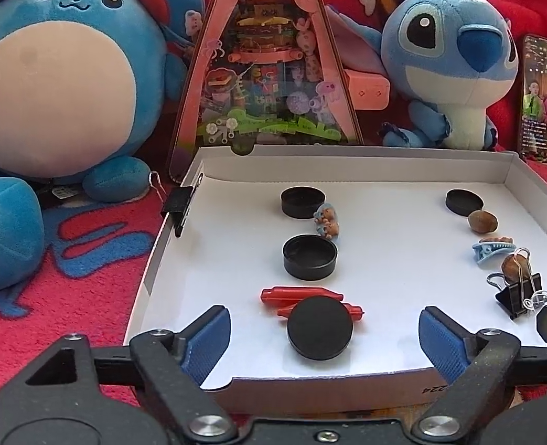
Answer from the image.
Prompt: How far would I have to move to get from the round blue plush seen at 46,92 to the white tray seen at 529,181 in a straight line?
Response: 409 millimeters

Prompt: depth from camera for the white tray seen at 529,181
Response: 301 millimeters

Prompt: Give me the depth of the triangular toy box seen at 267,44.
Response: 306 millimeters

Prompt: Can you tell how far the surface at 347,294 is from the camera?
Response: 227 millimeters

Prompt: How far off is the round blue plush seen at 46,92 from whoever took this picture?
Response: 242 millimeters

